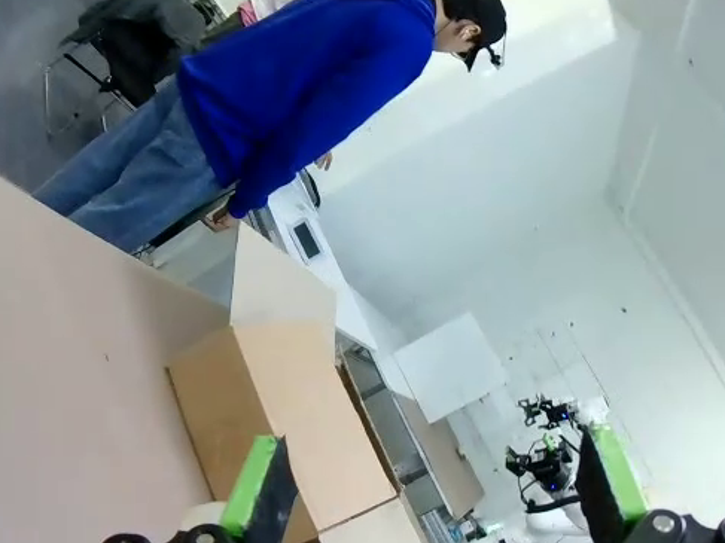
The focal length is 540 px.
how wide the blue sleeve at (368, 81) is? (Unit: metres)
0.122
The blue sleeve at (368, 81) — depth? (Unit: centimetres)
116.2
